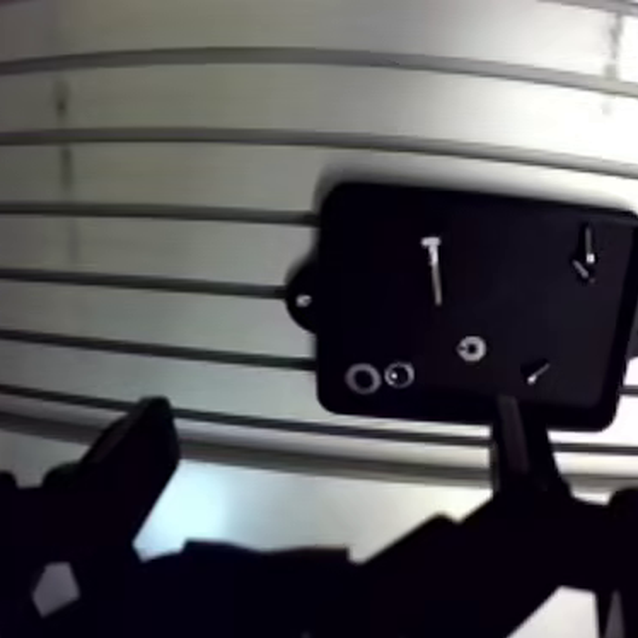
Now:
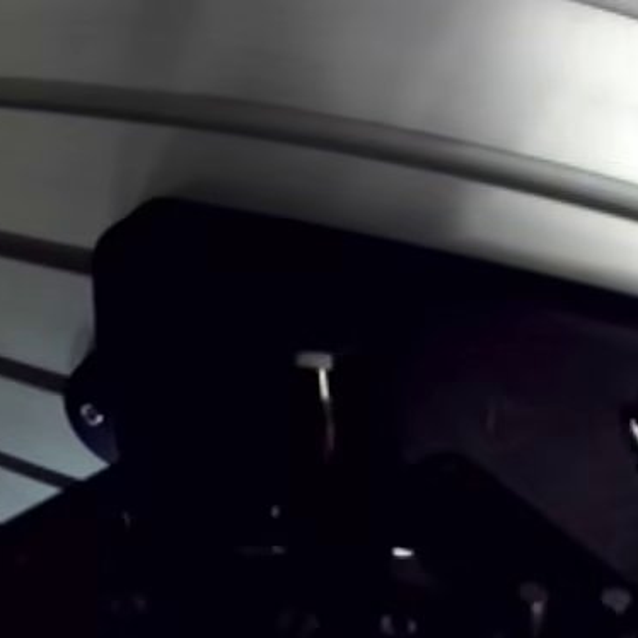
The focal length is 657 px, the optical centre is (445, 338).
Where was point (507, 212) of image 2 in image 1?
[505, 171]
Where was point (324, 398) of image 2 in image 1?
[434, 261]
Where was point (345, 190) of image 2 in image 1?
[435, 170]
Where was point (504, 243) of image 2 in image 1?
[505, 185]
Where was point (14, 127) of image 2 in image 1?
[262, 153]
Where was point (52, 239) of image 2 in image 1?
[283, 208]
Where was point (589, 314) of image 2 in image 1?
[545, 208]
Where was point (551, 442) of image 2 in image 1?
[541, 279]
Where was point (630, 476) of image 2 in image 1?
[583, 295]
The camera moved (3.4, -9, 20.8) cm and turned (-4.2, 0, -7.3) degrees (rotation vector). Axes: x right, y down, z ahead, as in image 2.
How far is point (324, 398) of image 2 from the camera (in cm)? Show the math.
Same point in image 1: (434, 261)
Lens distortion: small
With the camera's turn undone = (434, 261) rotated by (4.2, 0, 7.3) degrees = (447, 211)
Shift in y = 211 − 398 = -187 px
Pixels from centre = 211 − 338 = -127 px
Depth = (focal length × move down − pixels from centre × move ahead) ÷ shift = (657 × (-9) − (-127) × 20.8) ÷ (-187) = (-5913 − (-2641.6)) ÷ (-187) = -3271.4 ÷ (-187) = 17.5 cm
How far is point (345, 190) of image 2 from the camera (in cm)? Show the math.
Same point in image 1: (435, 170)
Lens distortion: small
With the camera's turn undone = (435, 170) rotated by (4.2, 0, 7.3) degrees = (460, 118)
Shift in x = 460 − 345 = 115 px
Pixels from centre = 460 − 445 = 15 px
Depth = (focal length × move right − pixels from centre × move ahead) ÷ shift = (657 × 3.4 − 15 × 20.8) ÷ 115 = (2233.8 − 312) ÷ 115 = 1921.8 ÷ 115 = 16.7 cm
